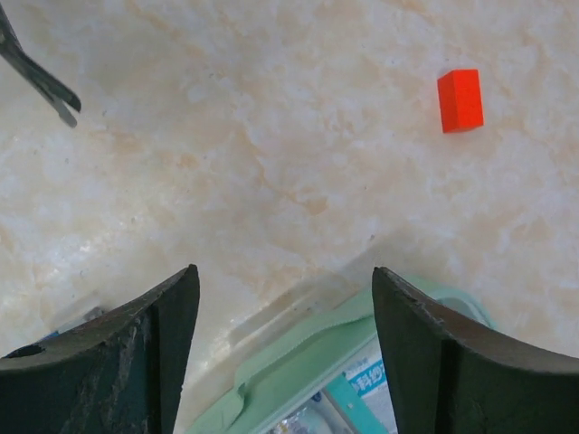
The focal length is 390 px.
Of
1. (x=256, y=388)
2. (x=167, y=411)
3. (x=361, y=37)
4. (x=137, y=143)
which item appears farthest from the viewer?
(x=361, y=37)

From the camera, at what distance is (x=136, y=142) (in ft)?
1.01

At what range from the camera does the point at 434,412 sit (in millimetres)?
83

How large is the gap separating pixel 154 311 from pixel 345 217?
25.6cm

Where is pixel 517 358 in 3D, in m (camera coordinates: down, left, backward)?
(0.024, -0.038, -0.065)

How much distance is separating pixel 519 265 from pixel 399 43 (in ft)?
0.78

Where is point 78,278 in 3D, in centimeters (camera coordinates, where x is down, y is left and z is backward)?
(4.7, 16.2, -30.0)

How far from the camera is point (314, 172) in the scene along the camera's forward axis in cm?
33.5

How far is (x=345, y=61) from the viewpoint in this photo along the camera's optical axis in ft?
1.12

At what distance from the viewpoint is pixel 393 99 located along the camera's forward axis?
13.75 inches

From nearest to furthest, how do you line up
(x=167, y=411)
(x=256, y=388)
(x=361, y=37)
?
(x=167, y=411)
(x=256, y=388)
(x=361, y=37)

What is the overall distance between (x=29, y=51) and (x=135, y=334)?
304 mm

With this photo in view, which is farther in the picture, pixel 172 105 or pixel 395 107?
pixel 395 107

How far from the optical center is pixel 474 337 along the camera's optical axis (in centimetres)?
8.1

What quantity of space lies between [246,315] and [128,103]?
19.4cm

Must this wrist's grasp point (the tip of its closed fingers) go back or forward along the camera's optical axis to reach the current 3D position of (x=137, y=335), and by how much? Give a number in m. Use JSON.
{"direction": "back", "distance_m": 0.062}

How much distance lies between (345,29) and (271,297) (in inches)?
9.49

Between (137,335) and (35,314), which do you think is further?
(35,314)

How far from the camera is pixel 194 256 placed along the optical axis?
0.32 m

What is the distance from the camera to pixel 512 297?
0.37 m

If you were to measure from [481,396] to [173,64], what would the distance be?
1.047 ft

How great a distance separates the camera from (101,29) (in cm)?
30.5

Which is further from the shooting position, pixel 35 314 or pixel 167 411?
pixel 35 314

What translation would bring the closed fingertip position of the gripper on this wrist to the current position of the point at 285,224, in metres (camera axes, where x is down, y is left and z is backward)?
(-0.015, 0.002, -0.181)

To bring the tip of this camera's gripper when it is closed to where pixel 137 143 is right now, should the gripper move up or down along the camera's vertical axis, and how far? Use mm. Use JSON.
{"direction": "up", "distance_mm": 79}

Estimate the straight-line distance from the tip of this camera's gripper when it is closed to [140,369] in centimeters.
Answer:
6.9

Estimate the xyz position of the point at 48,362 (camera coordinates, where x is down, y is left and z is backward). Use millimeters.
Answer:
(23, 38, -62)
